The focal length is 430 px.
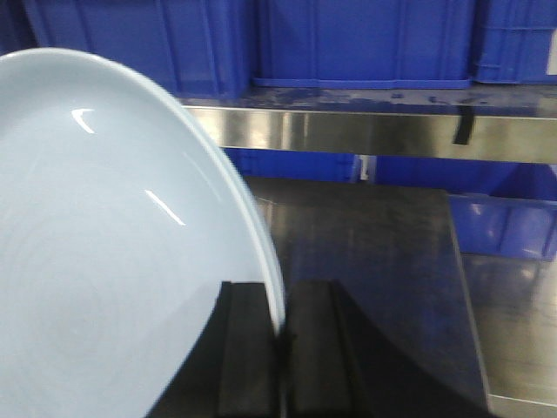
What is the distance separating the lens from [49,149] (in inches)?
6.28

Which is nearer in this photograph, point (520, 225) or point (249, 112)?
point (249, 112)

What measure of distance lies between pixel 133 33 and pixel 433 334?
56.2 centimetres

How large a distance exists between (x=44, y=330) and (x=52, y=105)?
0.084 metres

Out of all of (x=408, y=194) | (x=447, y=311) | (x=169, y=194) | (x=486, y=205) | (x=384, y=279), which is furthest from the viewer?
(x=486, y=205)

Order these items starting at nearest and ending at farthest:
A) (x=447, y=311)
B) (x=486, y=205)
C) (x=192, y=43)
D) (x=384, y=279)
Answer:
(x=447, y=311) < (x=384, y=279) < (x=192, y=43) < (x=486, y=205)

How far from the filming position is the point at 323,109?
56.5cm

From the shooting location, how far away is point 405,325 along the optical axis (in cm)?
36.5

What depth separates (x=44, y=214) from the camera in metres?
0.163

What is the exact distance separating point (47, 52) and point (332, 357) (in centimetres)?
12.7

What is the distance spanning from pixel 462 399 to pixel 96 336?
13.3 centimetres

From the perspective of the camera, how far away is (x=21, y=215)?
0.165 metres

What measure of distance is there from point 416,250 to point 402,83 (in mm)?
322

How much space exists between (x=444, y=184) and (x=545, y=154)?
74.0cm

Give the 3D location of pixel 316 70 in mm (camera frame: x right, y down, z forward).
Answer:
(62, -201, 704)

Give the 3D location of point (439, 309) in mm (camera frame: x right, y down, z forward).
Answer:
(140, 101, 378)

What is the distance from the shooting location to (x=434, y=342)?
0.348 metres

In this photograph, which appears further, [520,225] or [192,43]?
[520,225]

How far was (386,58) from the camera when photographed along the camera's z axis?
67.5cm

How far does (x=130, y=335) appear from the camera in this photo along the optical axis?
0.155m

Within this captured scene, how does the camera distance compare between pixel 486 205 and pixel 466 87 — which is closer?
pixel 466 87

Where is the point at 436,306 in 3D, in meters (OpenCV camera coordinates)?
(0.139, 0.099, 0.381)

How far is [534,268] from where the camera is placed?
100.4 cm
